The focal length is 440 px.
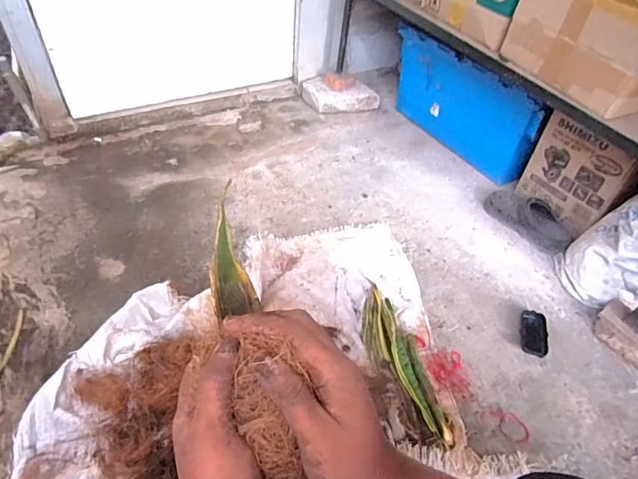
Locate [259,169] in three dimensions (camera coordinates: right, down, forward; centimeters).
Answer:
(-17.9, -20.8, 130.0)

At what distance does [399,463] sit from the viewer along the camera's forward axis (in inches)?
11.95

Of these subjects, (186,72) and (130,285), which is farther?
(186,72)

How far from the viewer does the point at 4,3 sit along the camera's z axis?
1.068m

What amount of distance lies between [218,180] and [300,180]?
0.778 ft

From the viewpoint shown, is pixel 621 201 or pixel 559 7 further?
pixel 621 201

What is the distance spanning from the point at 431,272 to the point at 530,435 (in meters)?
0.394

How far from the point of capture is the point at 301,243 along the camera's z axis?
109.7 centimetres

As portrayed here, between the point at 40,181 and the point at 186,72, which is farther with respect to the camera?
the point at 186,72

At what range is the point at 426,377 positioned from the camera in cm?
85.0

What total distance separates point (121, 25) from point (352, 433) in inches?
55.60

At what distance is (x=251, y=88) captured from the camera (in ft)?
5.189

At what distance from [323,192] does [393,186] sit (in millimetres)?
206

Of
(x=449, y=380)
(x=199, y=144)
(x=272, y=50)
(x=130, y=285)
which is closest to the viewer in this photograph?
(x=449, y=380)

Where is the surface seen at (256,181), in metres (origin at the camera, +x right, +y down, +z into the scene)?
(-0.181, -0.167, 1.263)

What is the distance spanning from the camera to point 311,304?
0.965 metres

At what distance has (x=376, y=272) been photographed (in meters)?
1.043

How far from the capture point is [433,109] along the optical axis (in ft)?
4.619

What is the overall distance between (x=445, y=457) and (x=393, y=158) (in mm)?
893

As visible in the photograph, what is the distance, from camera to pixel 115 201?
115.4cm

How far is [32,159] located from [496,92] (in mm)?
1314

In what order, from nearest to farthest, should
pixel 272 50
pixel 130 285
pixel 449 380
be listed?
pixel 449 380, pixel 130 285, pixel 272 50

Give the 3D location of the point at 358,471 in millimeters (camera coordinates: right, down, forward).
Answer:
(26, 153, 290)
